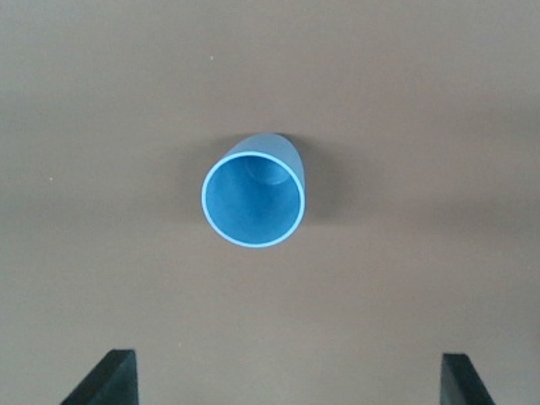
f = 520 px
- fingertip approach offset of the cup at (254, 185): 33 centimeters
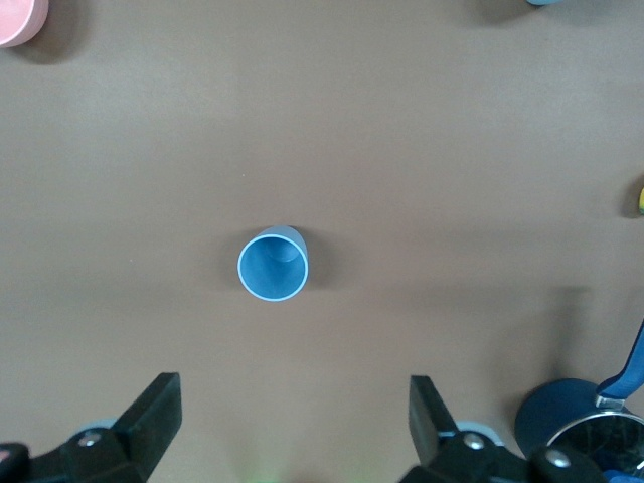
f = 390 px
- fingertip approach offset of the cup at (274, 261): 37 centimeters
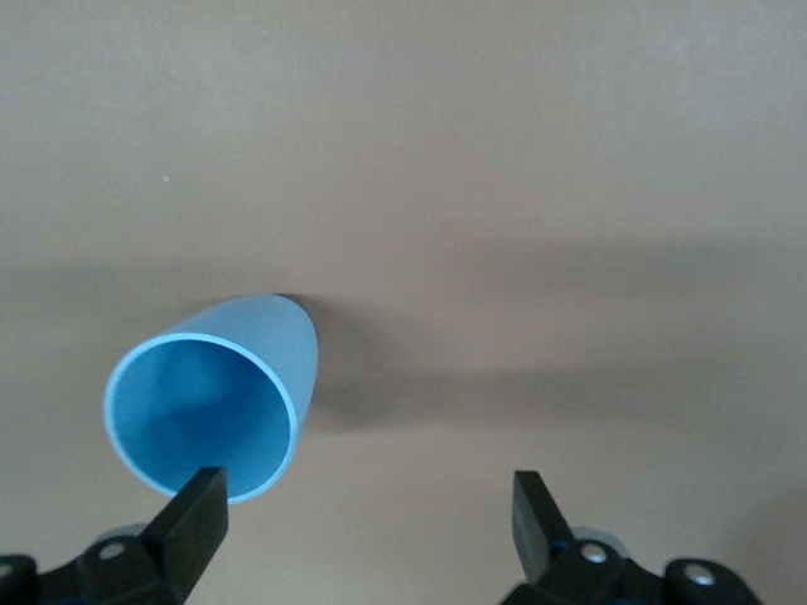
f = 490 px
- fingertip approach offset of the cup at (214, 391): 10 centimeters
